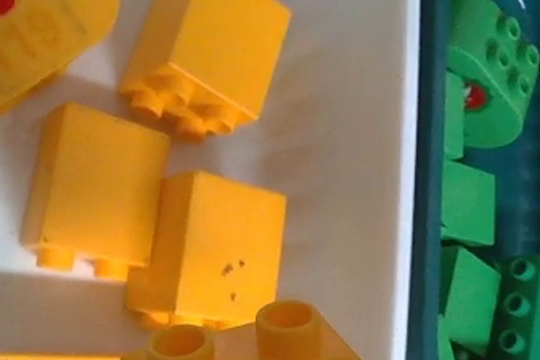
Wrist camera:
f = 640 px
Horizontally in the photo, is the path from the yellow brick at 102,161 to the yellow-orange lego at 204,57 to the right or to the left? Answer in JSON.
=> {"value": "right"}
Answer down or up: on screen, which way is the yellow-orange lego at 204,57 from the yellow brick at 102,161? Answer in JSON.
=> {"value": "up"}
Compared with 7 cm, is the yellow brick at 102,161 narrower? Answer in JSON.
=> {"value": true}
